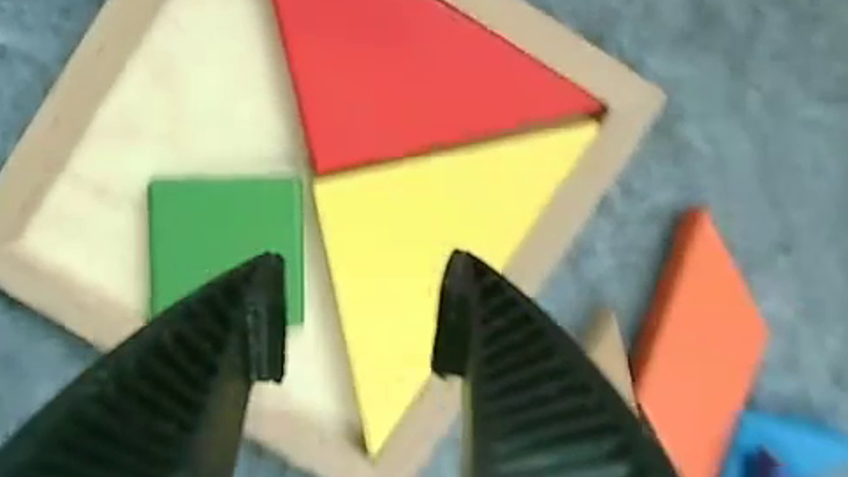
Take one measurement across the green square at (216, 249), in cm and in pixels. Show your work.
Real size ~ 3.6 cm
Endpoints: (148, 249), (303, 249)
Size in the image = 303 - 148 = 155 px
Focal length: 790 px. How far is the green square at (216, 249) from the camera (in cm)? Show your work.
Distance = focal length * real size / size in the image = 790 * 3.6 / 155 = 18.3 cm
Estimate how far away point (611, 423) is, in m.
0.09
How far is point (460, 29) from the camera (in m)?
0.18
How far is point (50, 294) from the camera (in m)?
0.19
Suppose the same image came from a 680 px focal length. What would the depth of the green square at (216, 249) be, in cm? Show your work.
Distance = focal length * real size / size in the image = 680 * 3.6 / 155 = 15.8 cm
